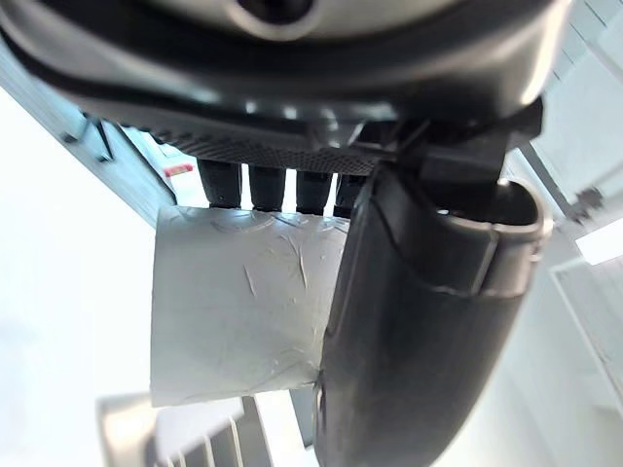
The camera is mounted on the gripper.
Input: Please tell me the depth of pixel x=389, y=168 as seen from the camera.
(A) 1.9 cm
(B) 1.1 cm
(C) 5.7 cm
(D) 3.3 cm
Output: (C) 5.7 cm
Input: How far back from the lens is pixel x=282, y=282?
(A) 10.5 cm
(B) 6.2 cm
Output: (A) 10.5 cm
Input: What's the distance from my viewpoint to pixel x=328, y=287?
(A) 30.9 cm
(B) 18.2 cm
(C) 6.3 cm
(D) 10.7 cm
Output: (D) 10.7 cm
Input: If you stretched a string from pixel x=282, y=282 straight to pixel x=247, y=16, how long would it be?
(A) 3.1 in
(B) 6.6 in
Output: (A) 3.1 in
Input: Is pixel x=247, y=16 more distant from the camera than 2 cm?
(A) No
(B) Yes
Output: (B) Yes
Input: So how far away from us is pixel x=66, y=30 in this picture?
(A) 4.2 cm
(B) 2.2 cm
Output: (A) 4.2 cm
